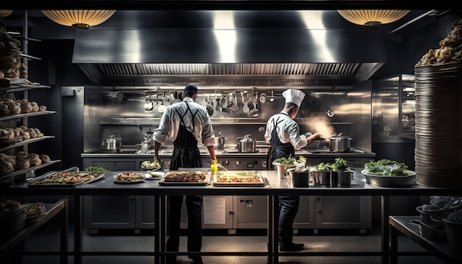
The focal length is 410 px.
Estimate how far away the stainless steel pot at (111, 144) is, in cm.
648.8
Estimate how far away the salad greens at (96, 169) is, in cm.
411.3
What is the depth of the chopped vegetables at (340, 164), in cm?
350.2
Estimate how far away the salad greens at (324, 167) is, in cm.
355.5
